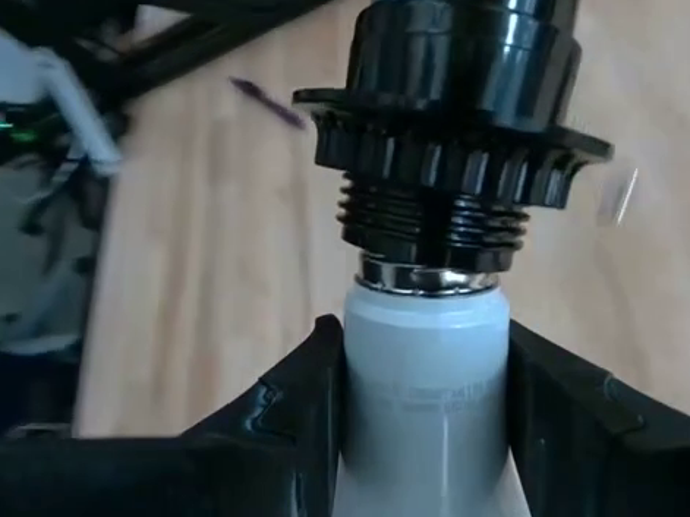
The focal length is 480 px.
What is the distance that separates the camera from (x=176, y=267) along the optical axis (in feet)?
1.684

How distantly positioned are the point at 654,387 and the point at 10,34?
676mm

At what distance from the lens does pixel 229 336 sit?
44.1cm

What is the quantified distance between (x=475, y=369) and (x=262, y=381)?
1.41 inches

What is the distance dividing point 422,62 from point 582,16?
394mm

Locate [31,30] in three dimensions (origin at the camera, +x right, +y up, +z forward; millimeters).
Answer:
(-333, 244, 527)

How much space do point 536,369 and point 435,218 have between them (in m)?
0.030

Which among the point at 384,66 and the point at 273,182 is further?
the point at 273,182

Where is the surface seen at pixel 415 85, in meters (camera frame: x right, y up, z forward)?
(0.011, 0.027, 0.073)

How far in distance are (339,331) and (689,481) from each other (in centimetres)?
6.3

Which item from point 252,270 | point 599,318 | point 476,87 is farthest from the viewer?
point 252,270

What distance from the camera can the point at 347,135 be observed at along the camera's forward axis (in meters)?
0.080

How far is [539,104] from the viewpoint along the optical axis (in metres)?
0.074

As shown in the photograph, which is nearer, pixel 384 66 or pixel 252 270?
pixel 384 66

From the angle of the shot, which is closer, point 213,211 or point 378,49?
point 378,49

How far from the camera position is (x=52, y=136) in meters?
0.742

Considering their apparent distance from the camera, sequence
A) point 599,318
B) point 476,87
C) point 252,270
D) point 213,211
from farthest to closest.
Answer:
point 213,211, point 252,270, point 599,318, point 476,87

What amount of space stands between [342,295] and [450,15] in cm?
33.4

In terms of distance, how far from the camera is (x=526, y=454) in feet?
0.269

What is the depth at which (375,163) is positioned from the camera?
0.255ft

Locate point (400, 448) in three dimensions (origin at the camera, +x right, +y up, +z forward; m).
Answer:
(0.010, -0.033, 0.082)

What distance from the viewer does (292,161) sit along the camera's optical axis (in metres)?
0.484

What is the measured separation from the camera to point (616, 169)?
320 millimetres
